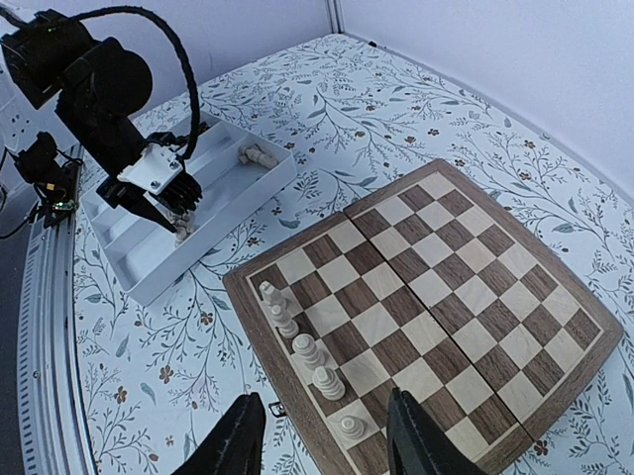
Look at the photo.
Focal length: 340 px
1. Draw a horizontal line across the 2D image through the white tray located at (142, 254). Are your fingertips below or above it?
In the 2D image, the fingertips are below the white tray located at (142, 254).
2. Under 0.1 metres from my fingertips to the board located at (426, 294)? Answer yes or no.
No.
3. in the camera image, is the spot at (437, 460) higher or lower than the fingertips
The spot at (437, 460) is lower in the camera image.
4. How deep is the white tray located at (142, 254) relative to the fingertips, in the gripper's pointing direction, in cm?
Roughly 29.2 centimetres ahead of the tips.
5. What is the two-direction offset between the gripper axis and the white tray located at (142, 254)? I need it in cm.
Move 23.1 centimetres left and 10.7 centimetres down.
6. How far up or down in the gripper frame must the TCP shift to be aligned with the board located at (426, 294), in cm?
You'd move 7.9 centimetres down.
